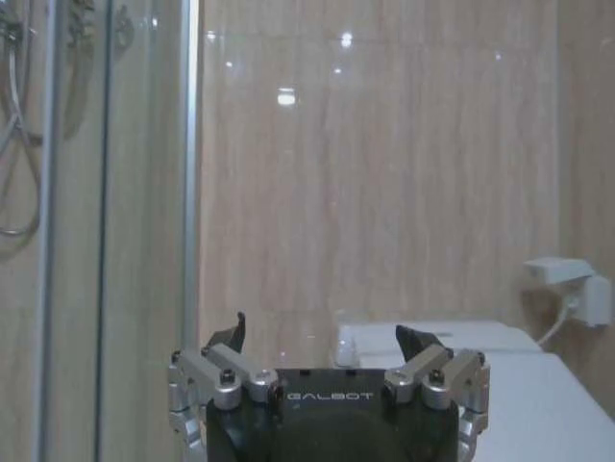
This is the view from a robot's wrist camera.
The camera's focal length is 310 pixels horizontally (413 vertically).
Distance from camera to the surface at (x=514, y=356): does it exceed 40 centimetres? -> Yes.
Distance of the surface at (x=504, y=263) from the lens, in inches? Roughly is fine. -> 35 inches.
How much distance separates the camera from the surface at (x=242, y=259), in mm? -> 869 millimetres.
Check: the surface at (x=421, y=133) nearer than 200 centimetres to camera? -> Yes.
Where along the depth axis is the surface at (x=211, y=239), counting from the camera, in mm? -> 865 millimetres.
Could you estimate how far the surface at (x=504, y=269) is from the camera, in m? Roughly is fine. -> 0.89 metres.
